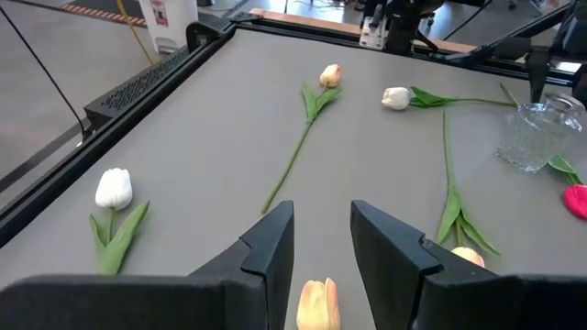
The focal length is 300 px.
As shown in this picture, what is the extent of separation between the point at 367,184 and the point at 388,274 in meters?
0.306

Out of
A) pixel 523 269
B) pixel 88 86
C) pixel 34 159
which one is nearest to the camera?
pixel 523 269

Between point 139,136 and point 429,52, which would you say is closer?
point 139,136

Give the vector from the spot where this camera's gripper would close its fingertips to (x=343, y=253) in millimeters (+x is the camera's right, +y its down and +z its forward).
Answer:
(38, 68, 193)

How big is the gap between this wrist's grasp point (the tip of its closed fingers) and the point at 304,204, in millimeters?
235

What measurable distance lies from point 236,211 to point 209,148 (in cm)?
11.0

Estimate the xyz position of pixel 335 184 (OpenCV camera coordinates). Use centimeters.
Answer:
(4.8, 2.1, 36.8)

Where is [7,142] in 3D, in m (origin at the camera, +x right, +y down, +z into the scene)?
(-1.507, -0.133, 1.539)

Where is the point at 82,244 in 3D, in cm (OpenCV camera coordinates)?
(-20.9, 7.5, 28.7)

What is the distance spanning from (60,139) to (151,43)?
3.997ft

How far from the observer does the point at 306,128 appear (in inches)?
17.21

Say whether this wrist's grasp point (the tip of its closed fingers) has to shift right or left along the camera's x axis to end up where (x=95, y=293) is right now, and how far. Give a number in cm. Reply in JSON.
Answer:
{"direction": "left", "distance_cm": 3.3}

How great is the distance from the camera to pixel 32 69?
2037 mm

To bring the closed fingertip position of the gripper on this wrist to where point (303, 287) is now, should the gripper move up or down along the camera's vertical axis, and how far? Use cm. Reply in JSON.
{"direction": "down", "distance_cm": 9.2}

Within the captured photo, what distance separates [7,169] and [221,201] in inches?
66.40

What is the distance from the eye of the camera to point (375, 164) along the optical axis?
1.309 ft

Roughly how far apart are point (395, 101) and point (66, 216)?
46.2cm

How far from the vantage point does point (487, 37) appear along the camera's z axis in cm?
289.5

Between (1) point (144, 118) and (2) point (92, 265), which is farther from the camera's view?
(1) point (144, 118)

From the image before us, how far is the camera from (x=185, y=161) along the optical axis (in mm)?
375

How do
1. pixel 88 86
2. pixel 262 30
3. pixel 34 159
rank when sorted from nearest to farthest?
pixel 262 30, pixel 34 159, pixel 88 86

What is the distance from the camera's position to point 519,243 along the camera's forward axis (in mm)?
327

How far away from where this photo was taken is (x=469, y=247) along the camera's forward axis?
318 millimetres

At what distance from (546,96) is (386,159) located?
0.214 m

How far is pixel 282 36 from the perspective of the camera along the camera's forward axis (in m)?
0.659

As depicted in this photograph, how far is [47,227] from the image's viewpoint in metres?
0.296

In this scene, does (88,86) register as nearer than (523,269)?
No
